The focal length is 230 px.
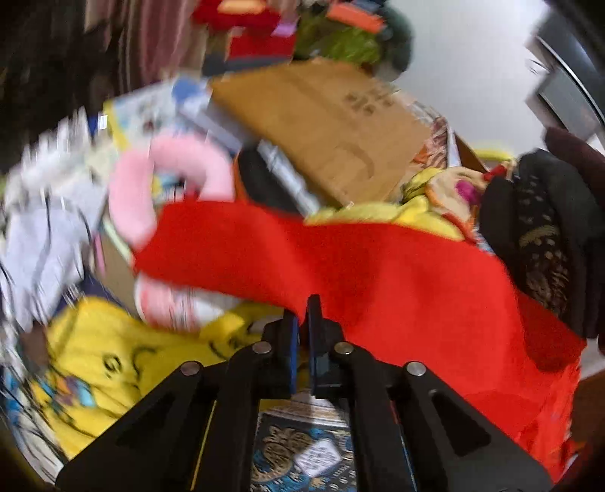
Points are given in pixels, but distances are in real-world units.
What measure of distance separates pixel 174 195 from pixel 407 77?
1483 millimetres

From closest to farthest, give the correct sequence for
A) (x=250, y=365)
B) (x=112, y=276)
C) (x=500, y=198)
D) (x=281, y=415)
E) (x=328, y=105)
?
(x=250, y=365) < (x=281, y=415) < (x=112, y=276) < (x=500, y=198) < (x=328, y=105)

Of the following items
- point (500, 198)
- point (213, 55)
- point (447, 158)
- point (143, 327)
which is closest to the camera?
point (143, 327)

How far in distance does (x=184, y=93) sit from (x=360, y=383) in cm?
57.2

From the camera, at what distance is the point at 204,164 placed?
283 millimetres

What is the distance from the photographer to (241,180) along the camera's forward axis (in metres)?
0.279

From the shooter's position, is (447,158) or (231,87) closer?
(231,87)

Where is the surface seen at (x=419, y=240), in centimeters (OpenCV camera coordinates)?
(9.1, -0.3, 16.6)

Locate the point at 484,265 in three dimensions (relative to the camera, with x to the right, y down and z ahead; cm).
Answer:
(15.9, 1.8, 15.8)

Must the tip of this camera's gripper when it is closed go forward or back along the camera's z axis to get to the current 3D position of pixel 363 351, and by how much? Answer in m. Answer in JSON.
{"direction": "back", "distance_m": 0.055}

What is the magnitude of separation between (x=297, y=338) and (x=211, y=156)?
281 millimetres

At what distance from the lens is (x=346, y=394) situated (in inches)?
2.57

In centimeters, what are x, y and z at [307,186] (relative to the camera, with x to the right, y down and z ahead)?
(0.6, -7.7, 30.2)

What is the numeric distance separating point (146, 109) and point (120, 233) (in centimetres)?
32.2

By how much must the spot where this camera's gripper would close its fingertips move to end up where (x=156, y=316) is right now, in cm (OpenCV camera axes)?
(-11.5, 2.2, 1.9)

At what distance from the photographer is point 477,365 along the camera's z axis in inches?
4.82

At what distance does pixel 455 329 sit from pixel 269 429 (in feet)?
0.476

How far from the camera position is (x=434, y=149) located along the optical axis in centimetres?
66.1

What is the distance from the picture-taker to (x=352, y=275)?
155 mm

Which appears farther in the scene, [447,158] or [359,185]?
[447,158]

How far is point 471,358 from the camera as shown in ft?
0.413

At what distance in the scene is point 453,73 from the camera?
83.8cm

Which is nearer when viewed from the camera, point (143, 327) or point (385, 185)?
point (143, 327)

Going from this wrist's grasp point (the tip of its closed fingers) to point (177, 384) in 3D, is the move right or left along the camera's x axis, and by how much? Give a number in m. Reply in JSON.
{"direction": "left", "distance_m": 0.040}

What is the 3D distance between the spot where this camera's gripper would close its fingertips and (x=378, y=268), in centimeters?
6.2

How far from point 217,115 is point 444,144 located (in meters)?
0.743

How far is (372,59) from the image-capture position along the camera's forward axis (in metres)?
0.995
